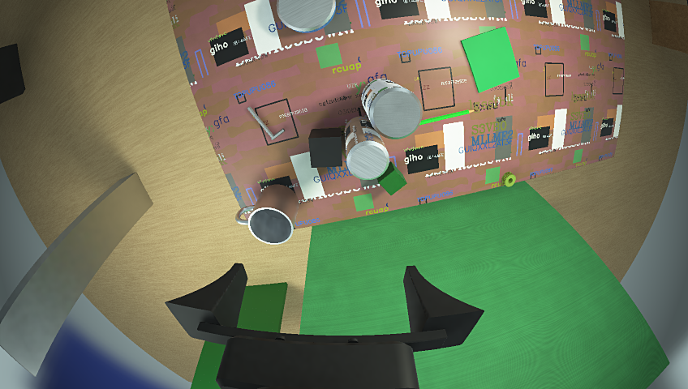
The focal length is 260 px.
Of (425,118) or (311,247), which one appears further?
(311,247)

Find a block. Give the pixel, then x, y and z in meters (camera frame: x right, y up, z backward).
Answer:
(392, 179), at (0.082, 0.026, -0.433)

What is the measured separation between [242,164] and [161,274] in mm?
2204

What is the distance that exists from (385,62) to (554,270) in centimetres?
78.2

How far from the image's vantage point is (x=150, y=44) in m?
0.95

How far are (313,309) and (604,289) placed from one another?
3.074 ft

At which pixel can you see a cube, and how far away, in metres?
[325,147], 0.388 metres

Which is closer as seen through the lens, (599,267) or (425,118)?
(425,118)

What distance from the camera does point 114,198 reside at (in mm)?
1125

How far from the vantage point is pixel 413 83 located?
0.38 meters

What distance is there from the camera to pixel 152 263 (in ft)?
5.92

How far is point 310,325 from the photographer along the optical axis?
27.06 inches

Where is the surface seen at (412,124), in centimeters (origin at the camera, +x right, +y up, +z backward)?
(8.3, 8.5, -29.7)

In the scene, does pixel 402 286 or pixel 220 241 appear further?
pixel 220 241

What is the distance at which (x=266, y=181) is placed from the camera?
47.1 cm

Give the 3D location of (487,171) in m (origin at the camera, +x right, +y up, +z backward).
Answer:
(0.292, 0.047, -0.467)

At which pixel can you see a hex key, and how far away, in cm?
(264,126), 41.1 cm

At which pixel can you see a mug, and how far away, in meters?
(269, 220), 0.496 meters

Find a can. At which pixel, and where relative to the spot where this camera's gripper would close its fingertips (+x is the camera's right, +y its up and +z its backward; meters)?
(364, 149), offset (0.038, 0.104, -0.146)

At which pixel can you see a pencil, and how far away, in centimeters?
(445,117), 40.5 centimeters

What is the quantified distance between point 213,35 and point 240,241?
1523 mm

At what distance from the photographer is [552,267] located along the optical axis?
23.94 inches

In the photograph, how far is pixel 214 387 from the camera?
1.14m
